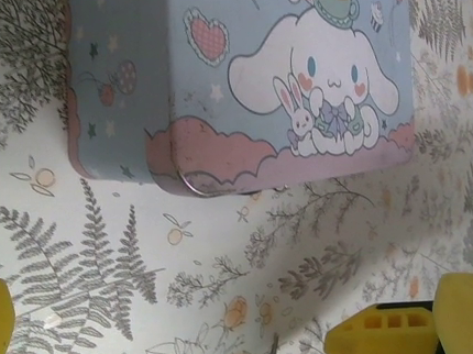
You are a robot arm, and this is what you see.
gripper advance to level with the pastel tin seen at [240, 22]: 3.1 inches
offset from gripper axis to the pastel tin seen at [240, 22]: Right: 0.2 inches, then up: 1.7 inches
